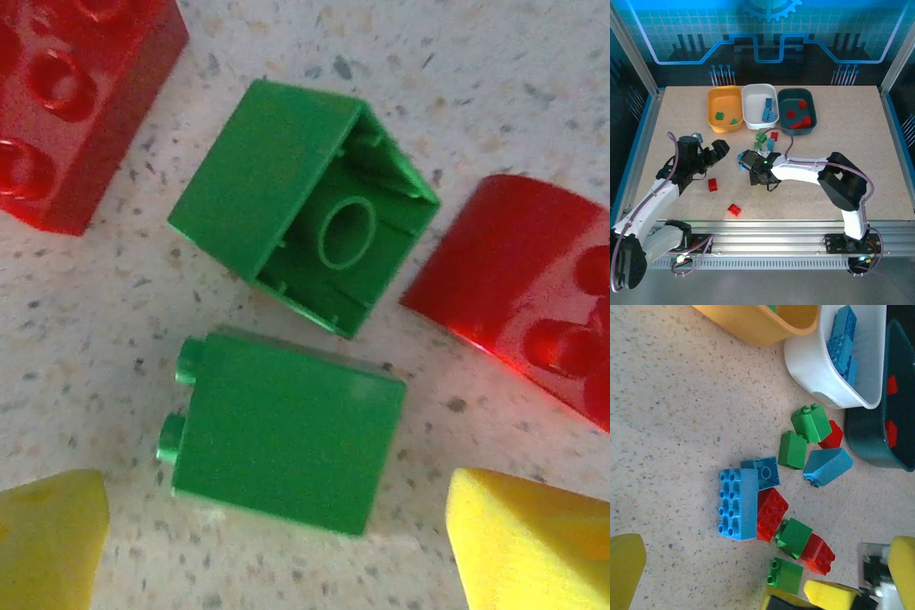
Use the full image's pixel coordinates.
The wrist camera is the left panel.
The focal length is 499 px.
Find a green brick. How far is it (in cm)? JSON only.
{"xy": [286, 432], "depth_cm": 9.3}
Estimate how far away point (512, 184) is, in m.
0.093
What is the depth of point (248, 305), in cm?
10.6
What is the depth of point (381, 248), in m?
0.094
